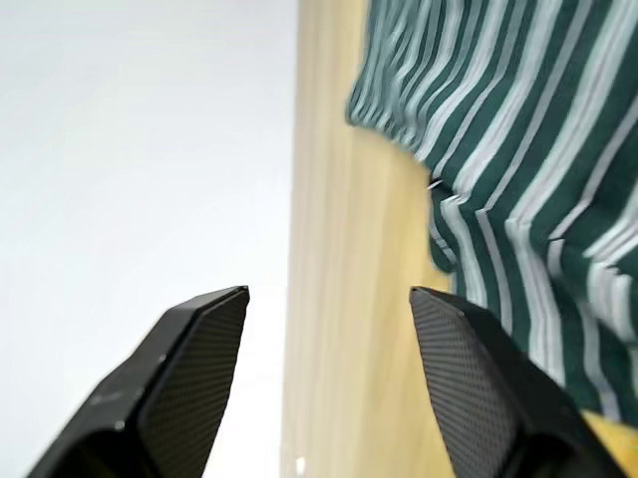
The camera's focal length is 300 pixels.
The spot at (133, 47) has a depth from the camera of 544 millimeters.
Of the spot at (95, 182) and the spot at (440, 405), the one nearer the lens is the spot at (440, 405).
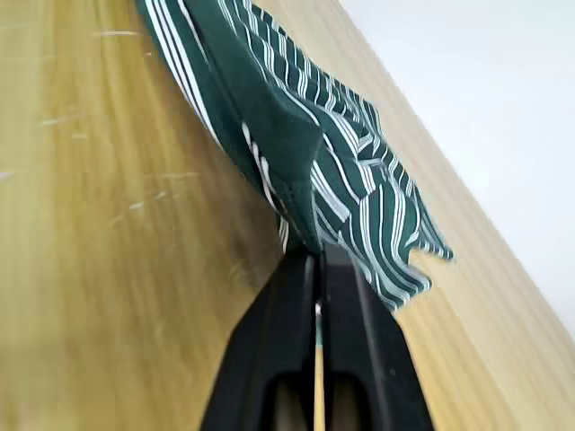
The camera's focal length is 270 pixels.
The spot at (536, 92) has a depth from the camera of 484 millimeters.
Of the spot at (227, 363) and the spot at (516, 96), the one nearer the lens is the spot at (227, 363).
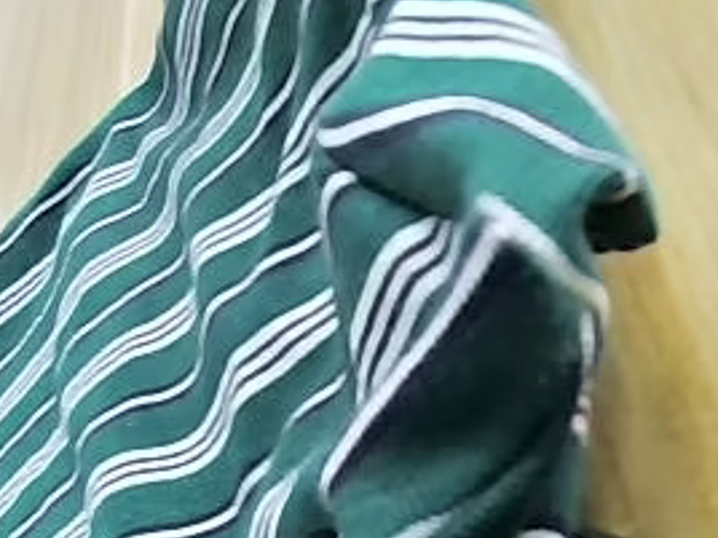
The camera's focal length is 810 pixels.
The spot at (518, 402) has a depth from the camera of 76 millimeters.
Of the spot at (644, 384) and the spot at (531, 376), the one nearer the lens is the spot at (531, 376).
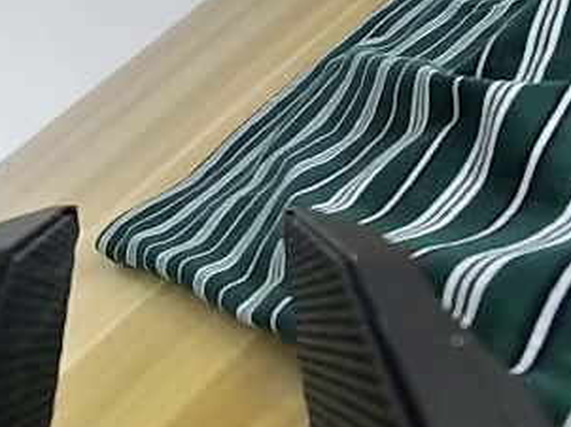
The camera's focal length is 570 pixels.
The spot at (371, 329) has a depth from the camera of 69 millimeters.
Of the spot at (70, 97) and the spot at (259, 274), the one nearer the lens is the spot at (259, 274).
